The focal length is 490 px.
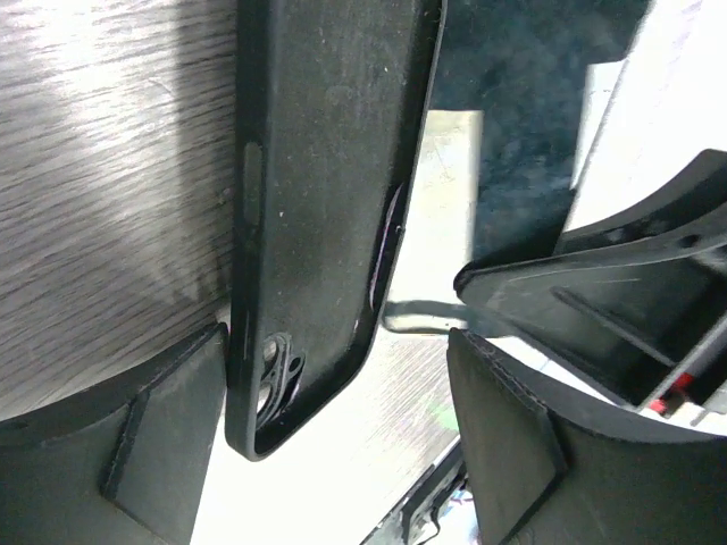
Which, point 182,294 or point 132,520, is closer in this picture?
point 132,520

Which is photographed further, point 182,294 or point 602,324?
point 602,324

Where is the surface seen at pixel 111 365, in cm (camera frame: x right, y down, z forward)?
(-6.6, 2.4, 12.5)

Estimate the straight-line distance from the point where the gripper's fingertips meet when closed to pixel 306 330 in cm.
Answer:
2.1

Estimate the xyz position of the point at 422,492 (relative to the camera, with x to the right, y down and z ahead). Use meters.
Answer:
(0.049, 0.187, 0.417)

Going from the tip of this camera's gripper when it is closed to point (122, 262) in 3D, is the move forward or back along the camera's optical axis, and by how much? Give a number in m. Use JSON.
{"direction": "back", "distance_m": 0.034}

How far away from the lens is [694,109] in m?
0.471

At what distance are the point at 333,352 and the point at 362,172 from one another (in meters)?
0.073

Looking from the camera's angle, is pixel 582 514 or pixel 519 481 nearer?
pixel 582 514

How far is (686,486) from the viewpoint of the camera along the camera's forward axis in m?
0.051

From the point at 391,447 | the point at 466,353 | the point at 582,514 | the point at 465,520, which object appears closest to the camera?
the point at 582,514

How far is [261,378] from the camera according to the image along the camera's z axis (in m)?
0.154

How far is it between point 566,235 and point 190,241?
0.154m

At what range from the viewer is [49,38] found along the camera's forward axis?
8.5 centimetres

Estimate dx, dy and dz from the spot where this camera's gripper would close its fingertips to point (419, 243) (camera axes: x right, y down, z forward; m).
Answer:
(0.032, -0.030, 0.051)

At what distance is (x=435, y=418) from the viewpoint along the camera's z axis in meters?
0.360

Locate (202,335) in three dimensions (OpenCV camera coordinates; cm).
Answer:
(-4.3, 1.7, 12.9)

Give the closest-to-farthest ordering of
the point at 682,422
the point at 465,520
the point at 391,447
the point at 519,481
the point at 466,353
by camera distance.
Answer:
the point at 519,481, the point at 466,353, the point at 682,422, the point at 391,447, the point at 465,520

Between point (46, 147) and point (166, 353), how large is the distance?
0.165 feet

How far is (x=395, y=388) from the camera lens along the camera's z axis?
278 millimetres

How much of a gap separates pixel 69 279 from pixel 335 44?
0.085m

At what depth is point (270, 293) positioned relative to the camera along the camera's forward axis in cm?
14.2

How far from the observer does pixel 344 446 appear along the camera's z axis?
10.25 inches

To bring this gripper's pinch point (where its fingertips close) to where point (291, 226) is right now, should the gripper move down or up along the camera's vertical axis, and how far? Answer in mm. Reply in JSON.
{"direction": "up", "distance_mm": 32}

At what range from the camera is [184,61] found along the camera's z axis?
0.105 metres

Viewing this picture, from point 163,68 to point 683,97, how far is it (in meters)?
0.513

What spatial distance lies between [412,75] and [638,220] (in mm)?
117
